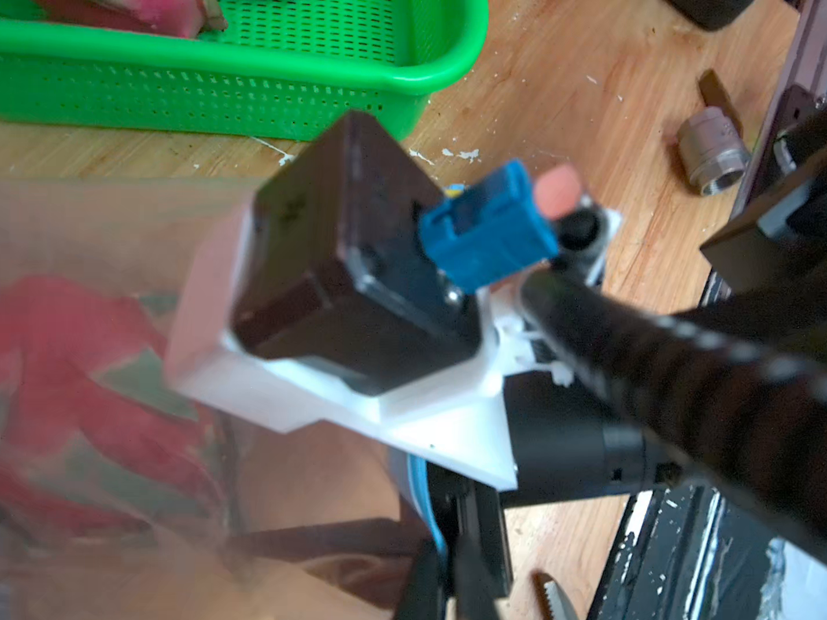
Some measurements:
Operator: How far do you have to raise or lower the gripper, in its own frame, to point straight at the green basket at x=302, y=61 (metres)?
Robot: Up by 0.117m.
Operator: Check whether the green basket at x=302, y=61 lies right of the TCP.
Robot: no
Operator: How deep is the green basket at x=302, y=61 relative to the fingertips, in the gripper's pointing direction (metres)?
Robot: Approximately 0.190m.
